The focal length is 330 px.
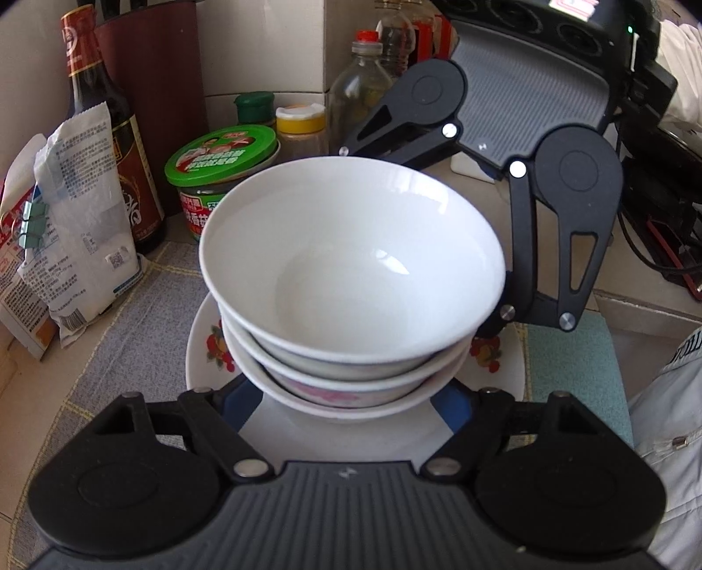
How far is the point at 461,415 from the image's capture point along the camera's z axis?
10.5 centimetres

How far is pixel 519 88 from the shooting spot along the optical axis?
110 millimetres

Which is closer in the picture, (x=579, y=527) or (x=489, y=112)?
(x=579, y=527)

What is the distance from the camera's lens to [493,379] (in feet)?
0.527

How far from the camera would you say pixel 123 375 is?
183 mm

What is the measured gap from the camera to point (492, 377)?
162 millimetres

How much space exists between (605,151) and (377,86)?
236 mm

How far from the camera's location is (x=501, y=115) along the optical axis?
0.392ft

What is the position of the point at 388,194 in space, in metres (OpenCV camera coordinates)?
(0.020, -0.046, 0.146)

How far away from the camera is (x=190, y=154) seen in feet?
0.814

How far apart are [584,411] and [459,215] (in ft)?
0.296

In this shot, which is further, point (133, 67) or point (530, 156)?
point (133, 67)

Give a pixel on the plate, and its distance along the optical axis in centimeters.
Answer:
(505, 373), 15.8 centimeters

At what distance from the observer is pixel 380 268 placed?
0.501 feet

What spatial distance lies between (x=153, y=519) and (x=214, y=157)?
25.8cm

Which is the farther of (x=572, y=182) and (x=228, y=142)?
(x=228, y=142)

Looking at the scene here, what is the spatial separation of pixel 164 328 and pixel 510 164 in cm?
23.9

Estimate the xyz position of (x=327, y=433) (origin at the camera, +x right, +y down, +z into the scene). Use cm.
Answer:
(-1.0, 7.3, 16.0)
